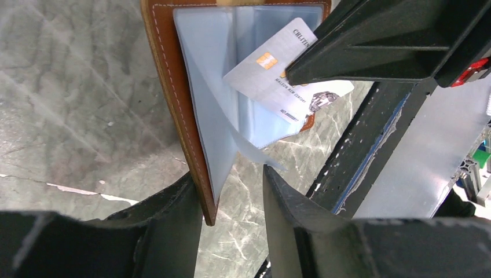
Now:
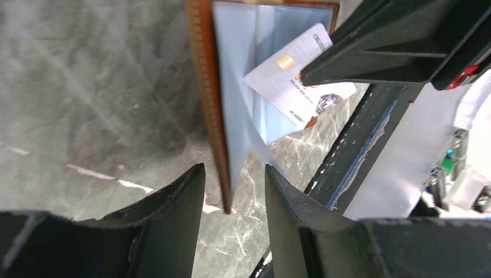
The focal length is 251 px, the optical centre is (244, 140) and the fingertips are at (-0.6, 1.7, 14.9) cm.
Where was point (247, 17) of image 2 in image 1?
[222, 20]
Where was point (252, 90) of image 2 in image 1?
[235, 91]
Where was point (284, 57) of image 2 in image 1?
[263, 55]
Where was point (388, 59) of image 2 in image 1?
[383, 54]
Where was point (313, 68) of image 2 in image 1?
[298, 65]
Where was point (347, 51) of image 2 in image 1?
[332, 46]
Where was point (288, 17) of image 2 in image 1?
[267, 17]
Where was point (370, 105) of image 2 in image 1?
[378, 101]
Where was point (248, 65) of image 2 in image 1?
[226, 66]
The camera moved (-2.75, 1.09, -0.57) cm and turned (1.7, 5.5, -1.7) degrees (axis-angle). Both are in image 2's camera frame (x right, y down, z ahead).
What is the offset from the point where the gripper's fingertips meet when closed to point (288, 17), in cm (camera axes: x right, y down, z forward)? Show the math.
Same point in image 1: (267, 17)
Lens distortion: small
With the camera's turn undone = (267, 17) rotated by (-1.7, -5.5, 1.7) degrees = (246, 27)
Shift in x = 246 - 288 = -42 px
Pixels from centre = 246 - 244 = 2 px
Depth = (focal length * move right - pixels from centre * move ahead) / shift = (251 * (-2.75) - 2 * (-0.57)) / (-42) = (-690.25 - (-1.14)) / (-42) = -689.11 / (-42) = 16.4 cm
Right of the camera = (x - centre x) * depth / focal length = (288 - 244) * 16.4 / 251 = 2.9 cm
Down from the camera = (y - centre y) * depth / focal length = (17 - 140) * 16.4 / 251 = -8.0 cm
From the fingertips = (right, down, depth) - fingertips = (2.9, -8.0, 16.4) - (-0.6, 1.7, 14.9) = (3.5, -9.7, 1.5) cm
Between the fingers? no
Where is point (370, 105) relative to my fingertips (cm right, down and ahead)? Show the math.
Same point in image 1: (378, 101)
Lens distortion: small
With the camera's turn undone = (378, 101) rotated by (-1.7, -5.5, 1.7) degrees = (349, 114)
Shift in x = 349 - 370 = -21 px
Pixels from centre = 349 - 244 = 105 px
Depth = (focal length * move right - pixels from centre * move ahead) / shift = (251 * (-2.75) - 105 * (-0.57)) / (-21) = (-690.25 - (-59.85)) / (-21) = -630.4 / (-21) = 30.0 cm
Right of the camera = (x - centre x) * depth / focal length = (370 - 244) * 30.0 / 251 = 15.1 cm
Down from the camera = (y - centre y) * depth / focal length = (105 - 140) * 30.0 / 251 = -4.2 cm
From the fingertips = (right, down, depth) - fingertips = (15.1, -4.2, 30.0) - (-0.6, 1.7, 14.9) = (15.7, -5.9, 15.1) cm
Between the fingers? no
